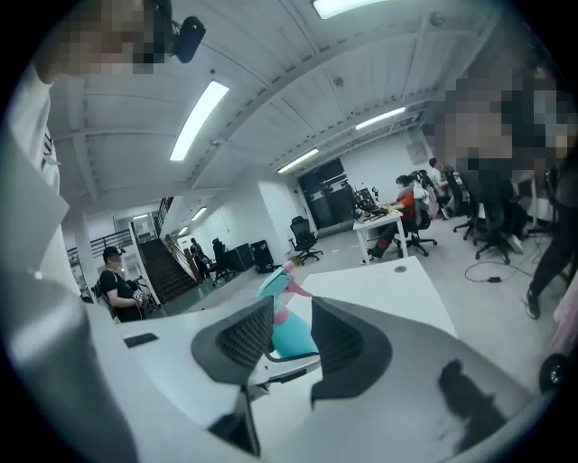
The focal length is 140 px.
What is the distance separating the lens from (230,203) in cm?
404.6

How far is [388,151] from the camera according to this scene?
3.583 metres

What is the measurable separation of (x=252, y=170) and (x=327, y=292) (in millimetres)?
3687

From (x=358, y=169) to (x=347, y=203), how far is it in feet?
4.191

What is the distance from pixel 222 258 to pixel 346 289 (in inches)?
159.30

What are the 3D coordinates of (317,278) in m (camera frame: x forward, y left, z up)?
(0.770, -0.147, -0.265)

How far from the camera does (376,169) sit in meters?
3.962

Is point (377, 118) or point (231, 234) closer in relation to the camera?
point (377, 118)

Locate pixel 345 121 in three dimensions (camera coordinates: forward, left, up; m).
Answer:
(2.617, -1.270, 2.662)

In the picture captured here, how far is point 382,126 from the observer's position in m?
2.822

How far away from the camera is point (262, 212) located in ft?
11.821

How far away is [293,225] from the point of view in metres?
3.678

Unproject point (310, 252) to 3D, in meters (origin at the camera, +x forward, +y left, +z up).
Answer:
(3.564, -0.472, -0.529)

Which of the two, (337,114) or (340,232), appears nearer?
(337,114)

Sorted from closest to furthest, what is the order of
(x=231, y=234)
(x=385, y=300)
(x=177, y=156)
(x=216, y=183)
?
(x=385, y=300) → (x=177, y=156) → (x=216, y=183) → (x=231, y=234)

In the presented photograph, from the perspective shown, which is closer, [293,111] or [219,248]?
[293,111]

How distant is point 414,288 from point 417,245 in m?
1.998

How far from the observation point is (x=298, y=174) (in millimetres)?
5190

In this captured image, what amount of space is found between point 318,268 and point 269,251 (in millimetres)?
1549

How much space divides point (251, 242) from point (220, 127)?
3046 mm

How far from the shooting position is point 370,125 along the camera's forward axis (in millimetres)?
2948

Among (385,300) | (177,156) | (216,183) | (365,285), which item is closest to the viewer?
(385,300)

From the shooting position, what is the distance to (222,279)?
3.589 meters
